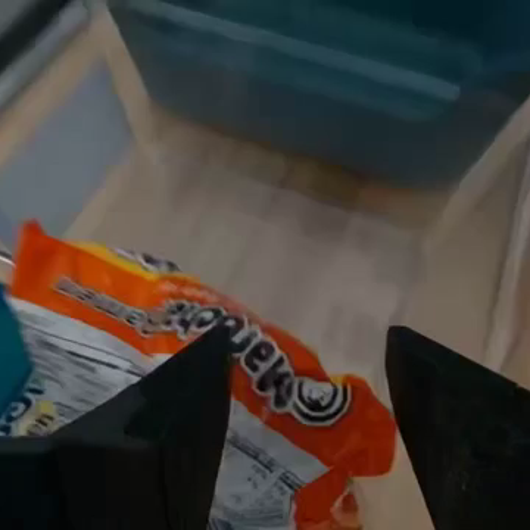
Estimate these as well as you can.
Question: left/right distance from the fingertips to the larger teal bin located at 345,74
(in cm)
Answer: right 2.5 cm

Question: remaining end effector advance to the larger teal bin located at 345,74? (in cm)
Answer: 16.1 cm

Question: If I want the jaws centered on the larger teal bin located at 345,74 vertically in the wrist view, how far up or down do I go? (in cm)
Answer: up 6.6 cm

